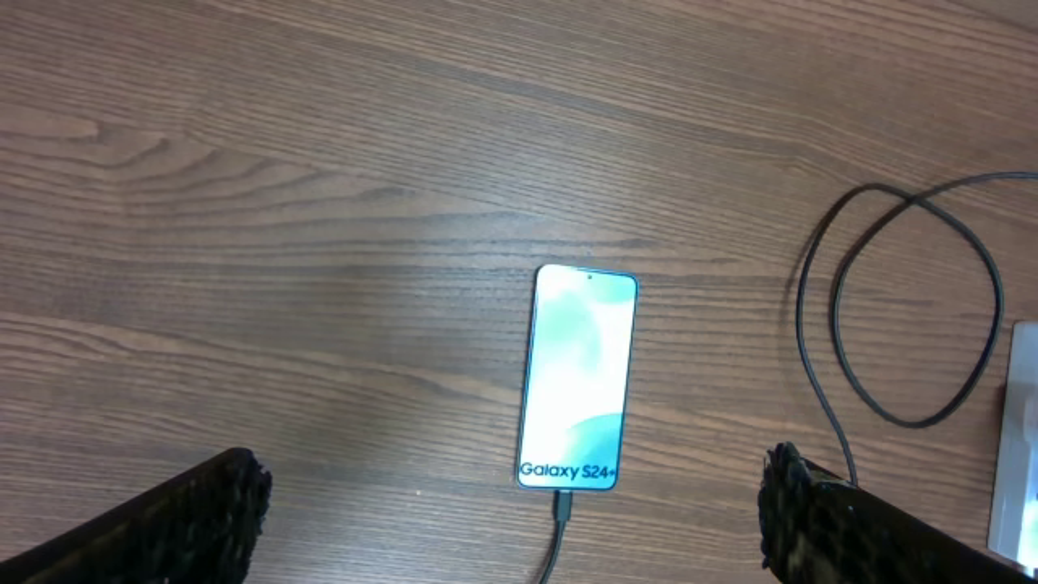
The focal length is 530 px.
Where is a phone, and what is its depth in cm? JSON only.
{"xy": [576, 377], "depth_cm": 37.7}
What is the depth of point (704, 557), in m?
0.408
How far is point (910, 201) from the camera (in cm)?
43.9
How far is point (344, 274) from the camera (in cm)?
35.3
